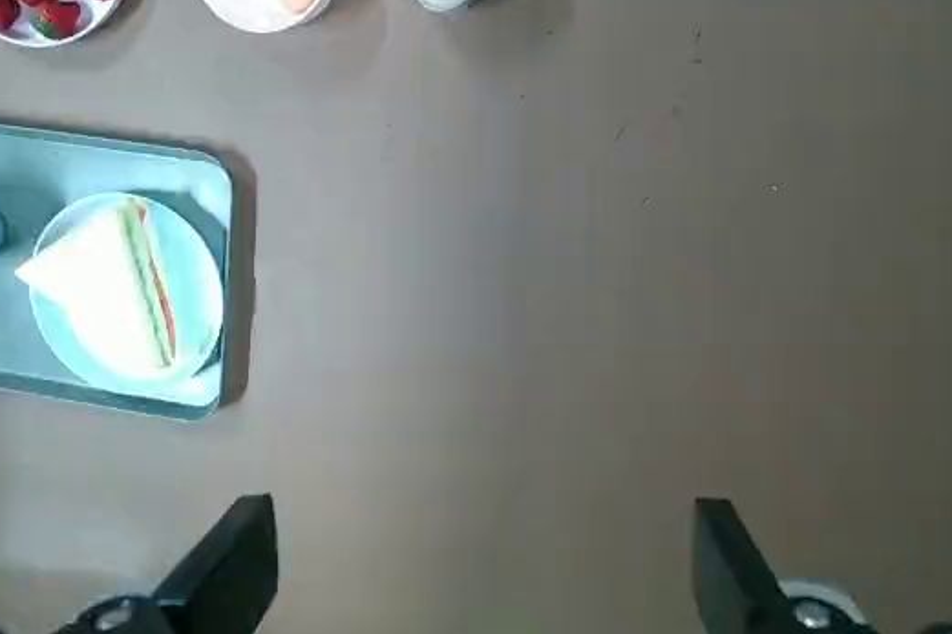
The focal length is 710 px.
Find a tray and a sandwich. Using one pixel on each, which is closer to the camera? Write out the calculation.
Tray: at (28, 172), depth: about 63.8 cm
Sandwich: at (101, 273), depth: about 58.0 cm
Depths: 58.0 < 63.8
Closer: sandwich
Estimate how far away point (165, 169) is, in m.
0.624
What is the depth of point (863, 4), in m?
0.541
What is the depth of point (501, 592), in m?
0.657
